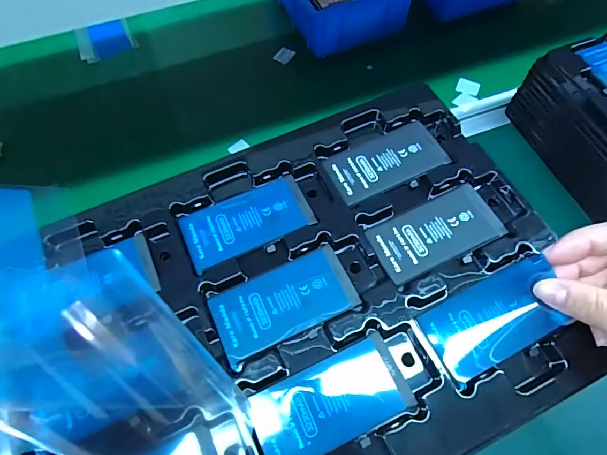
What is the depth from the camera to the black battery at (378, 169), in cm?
28.0
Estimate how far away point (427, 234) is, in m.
0.251
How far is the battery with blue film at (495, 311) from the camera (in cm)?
22.4
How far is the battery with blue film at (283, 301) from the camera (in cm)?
23.6
